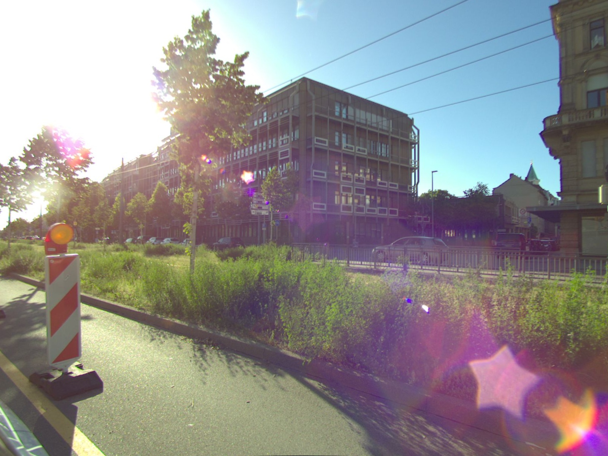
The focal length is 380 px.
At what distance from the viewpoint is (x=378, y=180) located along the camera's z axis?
2267 inches

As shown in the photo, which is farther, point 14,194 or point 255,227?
point 255,227

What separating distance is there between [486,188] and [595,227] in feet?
131

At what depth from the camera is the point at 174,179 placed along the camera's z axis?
73.1 metres

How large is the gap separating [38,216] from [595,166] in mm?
88343

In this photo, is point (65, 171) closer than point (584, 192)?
Yes

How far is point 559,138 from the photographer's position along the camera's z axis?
2478cm

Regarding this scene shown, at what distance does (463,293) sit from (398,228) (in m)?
51.4

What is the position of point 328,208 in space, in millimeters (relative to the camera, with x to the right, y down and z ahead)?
(3227, -2497, 50197)

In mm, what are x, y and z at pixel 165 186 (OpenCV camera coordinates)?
(-27187, -8032, 74404)

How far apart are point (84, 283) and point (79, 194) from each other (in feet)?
21.1

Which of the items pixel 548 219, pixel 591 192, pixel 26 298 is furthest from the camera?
pixel 548 219

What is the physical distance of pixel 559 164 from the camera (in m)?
27.4

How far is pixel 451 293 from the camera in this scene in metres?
9.71

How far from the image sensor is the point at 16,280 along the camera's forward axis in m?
12.6

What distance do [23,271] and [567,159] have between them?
2956 centimetres

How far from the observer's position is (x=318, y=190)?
161 ft

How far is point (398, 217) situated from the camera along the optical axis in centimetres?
5796

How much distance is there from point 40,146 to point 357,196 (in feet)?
143

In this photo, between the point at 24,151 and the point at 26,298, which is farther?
the point at 24,151

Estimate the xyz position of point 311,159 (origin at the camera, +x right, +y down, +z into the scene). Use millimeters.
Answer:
(1017, -8469, 48311)

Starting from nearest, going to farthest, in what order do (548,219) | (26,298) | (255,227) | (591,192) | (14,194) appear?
1. (26,298)
2. (14,194)
3. (591,192)
4. (548,219)
5. (255,227)

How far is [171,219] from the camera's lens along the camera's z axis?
59.8 m
